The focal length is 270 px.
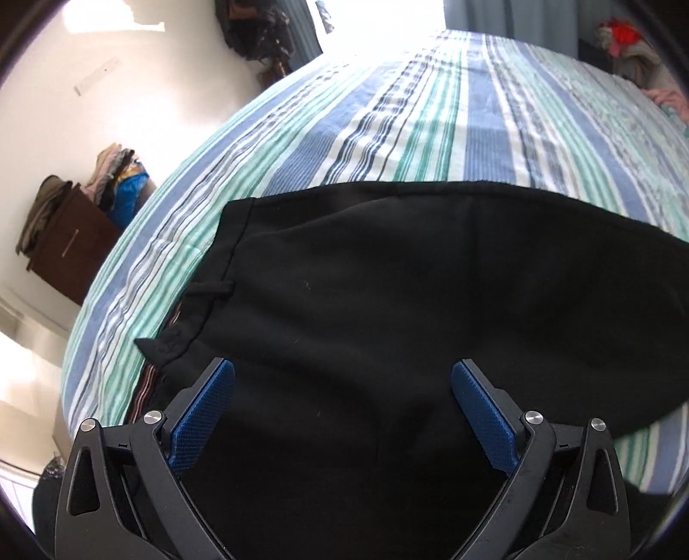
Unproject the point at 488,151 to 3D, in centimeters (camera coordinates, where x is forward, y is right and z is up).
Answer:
(20.9, 14.5, 13.2)

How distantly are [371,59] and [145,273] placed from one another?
0.67 m

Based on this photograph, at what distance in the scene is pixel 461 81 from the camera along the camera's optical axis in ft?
1.06

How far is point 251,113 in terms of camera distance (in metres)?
0.42

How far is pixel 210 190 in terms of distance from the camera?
28.8cm

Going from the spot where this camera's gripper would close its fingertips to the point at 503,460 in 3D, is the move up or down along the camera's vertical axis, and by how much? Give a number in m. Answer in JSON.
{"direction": "down", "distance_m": 0.018}

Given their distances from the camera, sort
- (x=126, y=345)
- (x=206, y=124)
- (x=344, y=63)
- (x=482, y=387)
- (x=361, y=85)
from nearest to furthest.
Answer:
(x=482, y=387) → (x=126, y=345) → (x=361, y=85) → (x=344, y=63) → (x=206, y=124)

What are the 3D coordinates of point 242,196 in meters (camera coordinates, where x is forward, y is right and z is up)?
(0.261, -0.106, 0.095)

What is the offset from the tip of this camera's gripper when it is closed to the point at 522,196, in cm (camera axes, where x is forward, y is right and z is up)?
(0.7, 11.8, 9.3)

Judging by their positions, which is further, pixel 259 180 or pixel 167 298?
pixel 259 180

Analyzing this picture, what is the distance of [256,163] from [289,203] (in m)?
0.14

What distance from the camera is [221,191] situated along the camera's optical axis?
27.9 cm

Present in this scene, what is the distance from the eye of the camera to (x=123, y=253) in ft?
0.92

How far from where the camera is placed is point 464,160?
0.21 metres

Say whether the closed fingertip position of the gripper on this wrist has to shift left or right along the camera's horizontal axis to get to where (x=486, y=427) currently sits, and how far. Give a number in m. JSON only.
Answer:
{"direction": "right", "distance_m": 0.051}

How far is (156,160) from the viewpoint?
4.059 ft

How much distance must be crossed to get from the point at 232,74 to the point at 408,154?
7.216 ft

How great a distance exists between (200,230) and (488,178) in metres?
0.28

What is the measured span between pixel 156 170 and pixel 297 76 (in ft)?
4.23

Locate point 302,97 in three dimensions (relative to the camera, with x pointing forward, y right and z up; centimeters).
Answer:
(39.4, -7.0, 34.1)

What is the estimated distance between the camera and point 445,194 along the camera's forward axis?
0.517 ft

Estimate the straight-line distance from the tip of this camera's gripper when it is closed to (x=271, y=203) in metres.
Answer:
0.14

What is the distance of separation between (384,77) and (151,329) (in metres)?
0.53

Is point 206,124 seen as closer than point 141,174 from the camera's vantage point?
No

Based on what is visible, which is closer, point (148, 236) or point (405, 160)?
point (405, 160)

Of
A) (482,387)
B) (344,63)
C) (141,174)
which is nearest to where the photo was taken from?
(482,387)

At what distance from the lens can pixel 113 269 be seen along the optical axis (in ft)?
0.88
